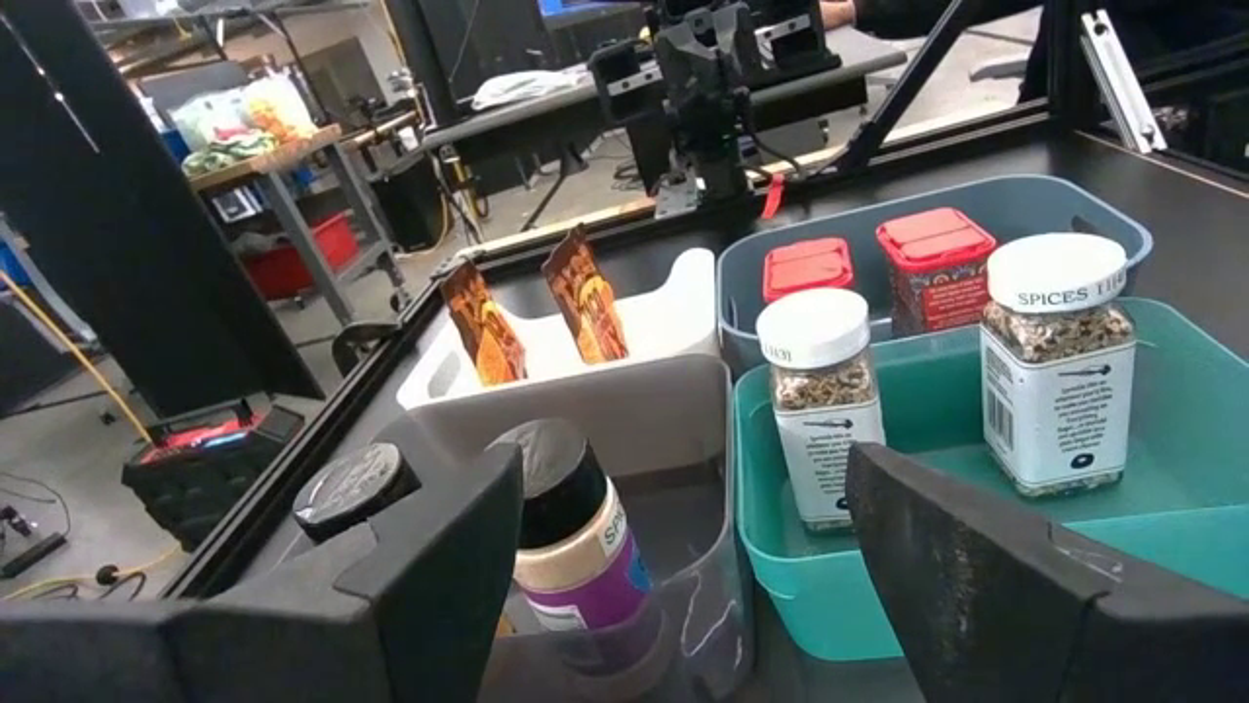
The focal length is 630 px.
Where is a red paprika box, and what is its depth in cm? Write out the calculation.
Location: (808, 264)
Endpoints: (763, 277), (850, 260)
Apparent size = √((850 − 763)² + (277 − 260)²) = 89 px
Actual size ≈ 4.8 cm
Distance = focal length × actual size / apparent size = 630 × 4.8 / 89 = 34.0 cm
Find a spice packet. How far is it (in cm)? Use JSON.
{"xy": [582, 293], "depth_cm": 39.3}
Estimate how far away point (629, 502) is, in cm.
36.2
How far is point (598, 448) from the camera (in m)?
0.36
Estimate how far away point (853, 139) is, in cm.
67.9
